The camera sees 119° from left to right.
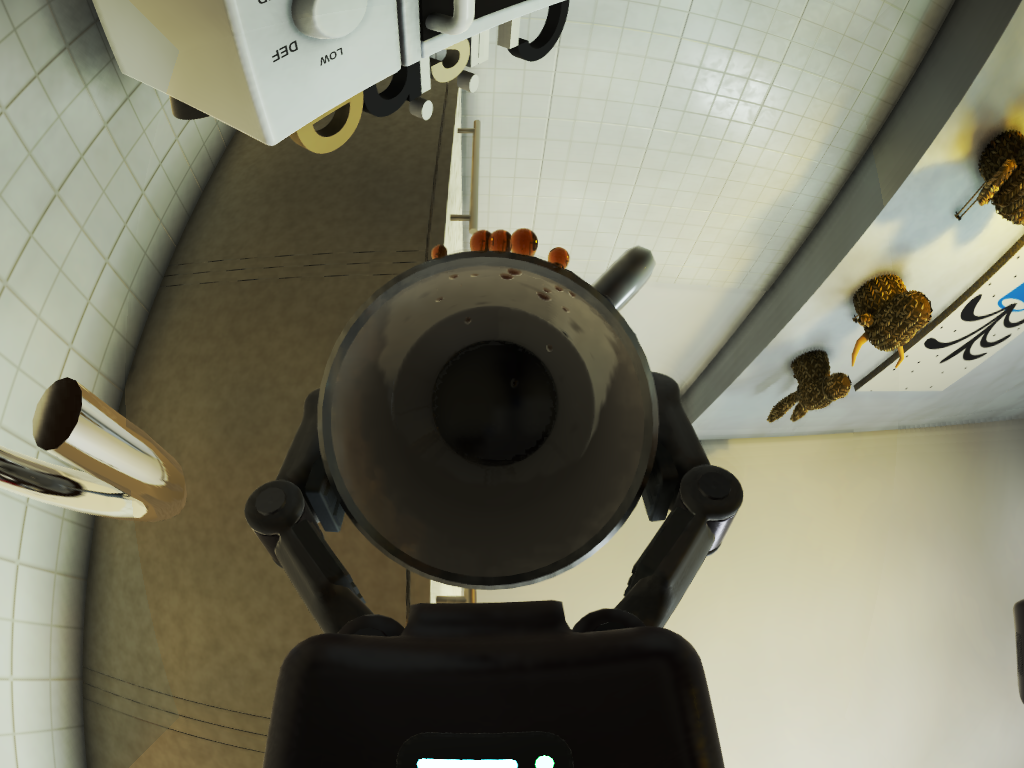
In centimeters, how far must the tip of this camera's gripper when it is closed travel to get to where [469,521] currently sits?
3.0

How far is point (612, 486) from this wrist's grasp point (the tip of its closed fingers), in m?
0.036

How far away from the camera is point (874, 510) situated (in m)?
1.890

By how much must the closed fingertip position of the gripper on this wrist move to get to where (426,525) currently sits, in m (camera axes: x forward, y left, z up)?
(-0.009, 0.015, -0.027)

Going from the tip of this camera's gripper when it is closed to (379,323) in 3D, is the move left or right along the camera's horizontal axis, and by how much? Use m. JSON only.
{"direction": "left", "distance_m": 0.022}

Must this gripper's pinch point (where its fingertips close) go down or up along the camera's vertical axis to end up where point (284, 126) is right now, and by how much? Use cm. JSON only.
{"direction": "up", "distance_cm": 15.2}

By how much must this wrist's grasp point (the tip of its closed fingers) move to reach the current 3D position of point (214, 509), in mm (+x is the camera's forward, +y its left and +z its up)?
(247, 255, -104)

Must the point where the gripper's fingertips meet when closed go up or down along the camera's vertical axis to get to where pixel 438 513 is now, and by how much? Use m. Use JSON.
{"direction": "down", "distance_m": 0.027}

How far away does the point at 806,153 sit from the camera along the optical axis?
830 mm

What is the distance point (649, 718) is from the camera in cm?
4.5

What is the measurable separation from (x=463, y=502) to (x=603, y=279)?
7.2 centimetres

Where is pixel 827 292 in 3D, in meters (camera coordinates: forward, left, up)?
(1.051, -0.795, 0.231)

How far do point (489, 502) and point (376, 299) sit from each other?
0.070m

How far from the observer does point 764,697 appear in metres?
1.516

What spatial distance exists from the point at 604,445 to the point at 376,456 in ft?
0.183

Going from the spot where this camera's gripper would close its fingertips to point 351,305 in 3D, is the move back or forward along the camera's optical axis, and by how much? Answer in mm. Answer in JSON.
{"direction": "forward", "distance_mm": 348}

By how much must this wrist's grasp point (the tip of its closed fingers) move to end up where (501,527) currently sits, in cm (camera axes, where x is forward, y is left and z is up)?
(0.0, -0.3, -3.0)

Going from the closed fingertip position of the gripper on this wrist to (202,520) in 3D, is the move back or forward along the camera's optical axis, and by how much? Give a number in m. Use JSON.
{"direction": "forward", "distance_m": 0.242}

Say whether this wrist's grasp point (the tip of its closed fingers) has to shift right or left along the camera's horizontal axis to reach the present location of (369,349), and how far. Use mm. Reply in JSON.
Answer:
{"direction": "left", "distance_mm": 26}

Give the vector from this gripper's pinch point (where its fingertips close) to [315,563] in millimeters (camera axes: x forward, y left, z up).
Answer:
(-43, 29, -25)
